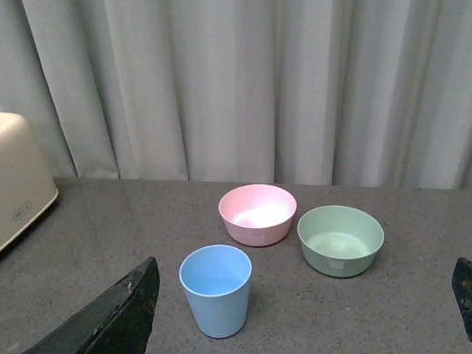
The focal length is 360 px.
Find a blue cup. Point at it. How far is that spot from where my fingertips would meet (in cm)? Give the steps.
Where the fingertips would meet: pixel (297, 267), depth ≈ 10.0 cm
Blue cup: pixel (216, 271), depth ≈ 42.6 cm
Forward = object depth - fingertip depth = 42.6 - 10.0 = 32.6 cm
Right of the fingertips ≈ -7.1 cm
Down from the fingertips ≈ 7.9 cm
Straight-line distance = sqrt(forward^2 + right^2 + down^2) = sqrt(32.6^2 + (-7.1)^2 + 7.9^2) = 34.3 cm
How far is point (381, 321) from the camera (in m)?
0.42
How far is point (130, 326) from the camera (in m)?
0.08
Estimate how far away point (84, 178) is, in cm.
72.3
